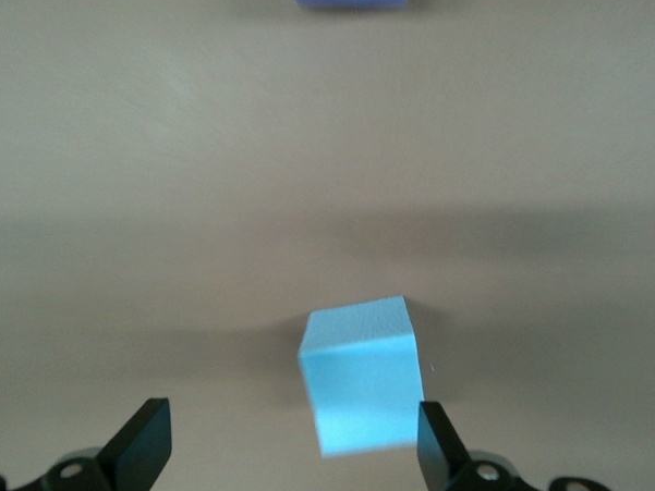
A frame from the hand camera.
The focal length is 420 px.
Question: Are the gripper and the blue block @ (363, 376) aligned to within 1cm? Yes or no?
Answer: no

Question: Project the fingertip-to-blue block @ (363, 376) vector onto the approach axis: how long is it?
Answer: 4.4cm

